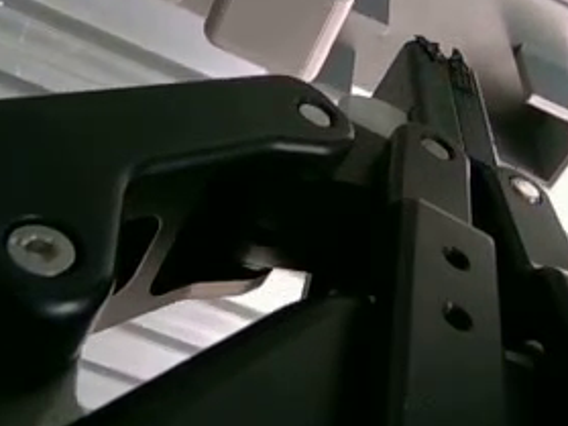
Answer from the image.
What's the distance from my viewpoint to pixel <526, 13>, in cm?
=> 31.7 cm.
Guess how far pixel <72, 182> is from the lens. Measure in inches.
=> 3.3 in.
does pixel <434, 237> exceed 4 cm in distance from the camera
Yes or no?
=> Yes.
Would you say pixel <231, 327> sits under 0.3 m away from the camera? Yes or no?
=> No.
